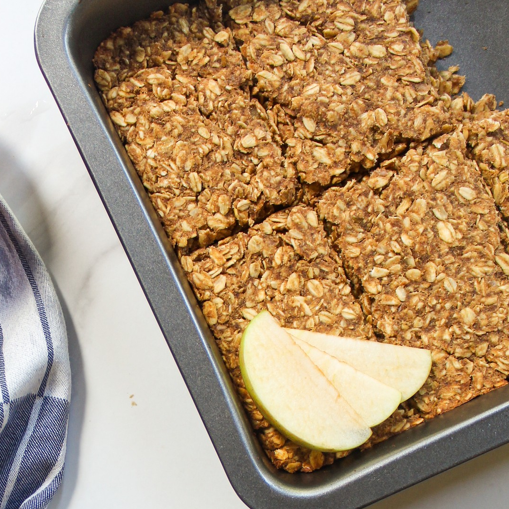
What does the sliced oatmeal square at (291, 296) measure lengthwise?
The maximum extent of the sliced oatmeal square at (291, 296) is roughly 10.1 cm.
What does the green apple slice at (376, 359) measure lengthwise?
The maximum extent of the green apple slice at (376, 359) is roughly 5.9 cm.
What distance separates the green apple slice at (376, 359) from the camera?
The z-distance from the camera to the green apple slice at (376, 359) is 31.3 cm.
Before I do anything, I need to know how wide the sliced oatmeal square at (291, 296) is.
From the image, the width of the sliced oatmeal square at (291, 296) is estimated at 6.0 cm.
